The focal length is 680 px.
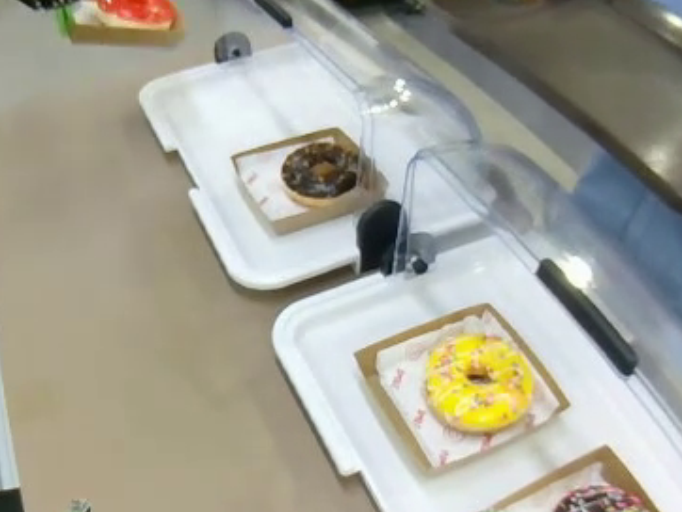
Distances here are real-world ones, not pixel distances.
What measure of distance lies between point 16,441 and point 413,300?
1.290 ft

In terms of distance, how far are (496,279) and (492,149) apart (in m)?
0.165

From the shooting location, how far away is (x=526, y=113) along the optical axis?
8.306ft

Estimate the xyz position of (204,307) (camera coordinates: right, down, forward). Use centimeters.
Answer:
(-13.4, 5.0, 66.5)

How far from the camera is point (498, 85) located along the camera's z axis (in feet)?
8.780

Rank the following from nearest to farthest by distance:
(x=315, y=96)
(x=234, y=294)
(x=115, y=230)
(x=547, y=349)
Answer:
1. (x=547, y=349)
2. (x=234, y=294)
3. (x=115, y=230)
4. (x=315, y=96)

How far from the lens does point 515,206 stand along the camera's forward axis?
0.480 meters

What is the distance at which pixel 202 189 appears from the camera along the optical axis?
0.757m

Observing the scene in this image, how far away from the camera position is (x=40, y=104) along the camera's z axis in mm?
965

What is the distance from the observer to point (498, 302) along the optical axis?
2.135 feet

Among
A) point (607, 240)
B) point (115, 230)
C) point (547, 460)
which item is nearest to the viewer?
point (607, 240)

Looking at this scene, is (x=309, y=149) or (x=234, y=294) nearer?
(x=234, y=294)

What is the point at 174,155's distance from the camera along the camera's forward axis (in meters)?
0.850

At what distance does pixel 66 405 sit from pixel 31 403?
0.038 metres

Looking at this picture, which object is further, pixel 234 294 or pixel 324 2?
pixel 324 2

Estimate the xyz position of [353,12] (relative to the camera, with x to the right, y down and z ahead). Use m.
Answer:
(0.081, -1.150, 3.100)

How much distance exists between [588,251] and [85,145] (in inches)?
26.79

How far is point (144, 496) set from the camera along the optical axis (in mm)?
516

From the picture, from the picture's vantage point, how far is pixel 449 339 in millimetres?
604

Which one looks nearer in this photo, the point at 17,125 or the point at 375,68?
the point at 375,68

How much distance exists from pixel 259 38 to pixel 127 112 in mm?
246

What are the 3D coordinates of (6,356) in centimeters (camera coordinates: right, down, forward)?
(-33.1, 9.6, 61.9)

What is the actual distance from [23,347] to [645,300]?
561 millimetres
